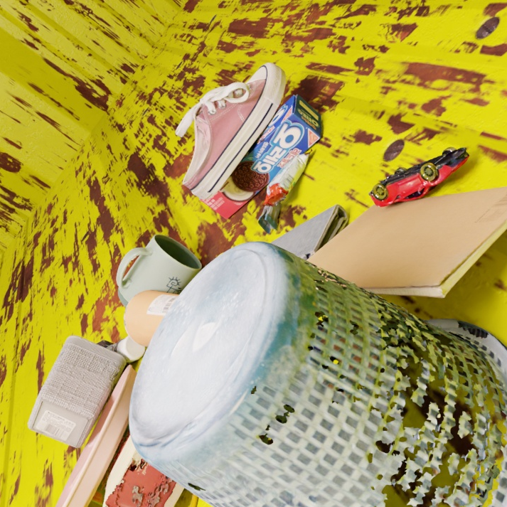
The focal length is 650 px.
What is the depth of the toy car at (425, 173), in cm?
62.2
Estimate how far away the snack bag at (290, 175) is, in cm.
86.1
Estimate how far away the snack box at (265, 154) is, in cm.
93.9
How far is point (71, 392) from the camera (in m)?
0.851
